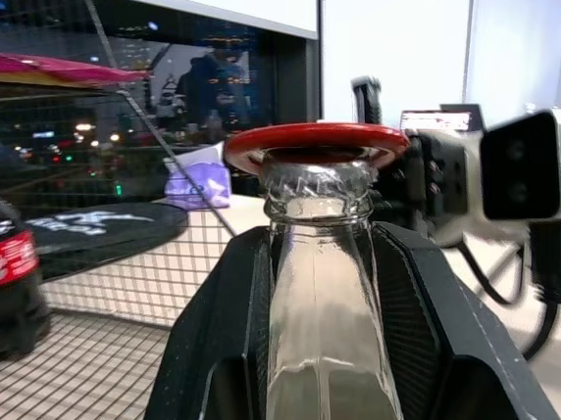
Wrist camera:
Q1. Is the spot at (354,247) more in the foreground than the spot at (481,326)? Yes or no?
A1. no

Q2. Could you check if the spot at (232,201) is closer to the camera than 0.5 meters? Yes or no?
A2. no

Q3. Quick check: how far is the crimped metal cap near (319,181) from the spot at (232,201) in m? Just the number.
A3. 0.711

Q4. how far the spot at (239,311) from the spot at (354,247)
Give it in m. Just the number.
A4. 0.031

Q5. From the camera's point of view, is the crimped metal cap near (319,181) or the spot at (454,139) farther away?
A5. spot at (454,139)

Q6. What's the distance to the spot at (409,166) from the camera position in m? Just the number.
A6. 0.176

